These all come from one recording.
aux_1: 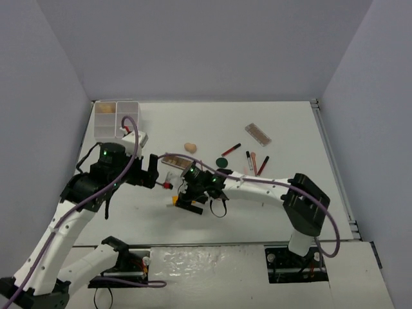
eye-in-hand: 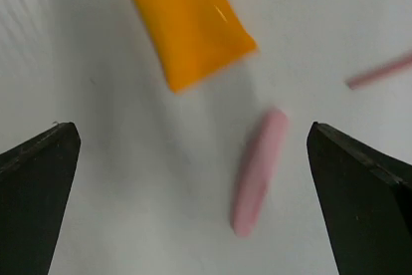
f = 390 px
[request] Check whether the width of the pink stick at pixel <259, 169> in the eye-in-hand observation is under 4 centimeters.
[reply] yes
